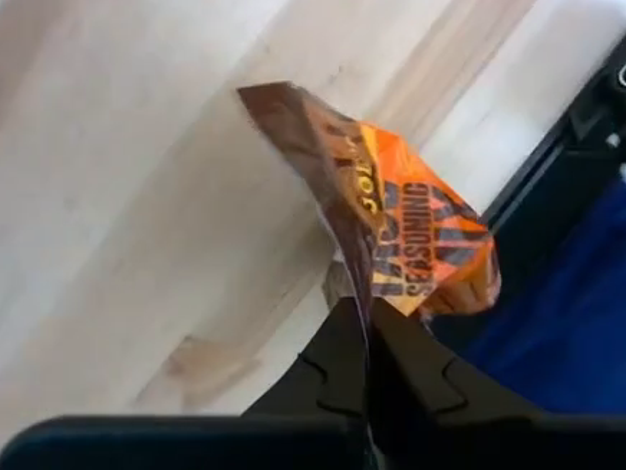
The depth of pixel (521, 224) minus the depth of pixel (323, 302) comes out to 5 cm.
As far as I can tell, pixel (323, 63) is 14 cm from the camera.
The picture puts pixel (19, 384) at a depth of 13 cm.
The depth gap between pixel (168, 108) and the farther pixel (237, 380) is 6 cm.
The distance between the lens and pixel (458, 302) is 13 cm.
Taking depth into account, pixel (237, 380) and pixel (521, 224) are 16 cm apart.
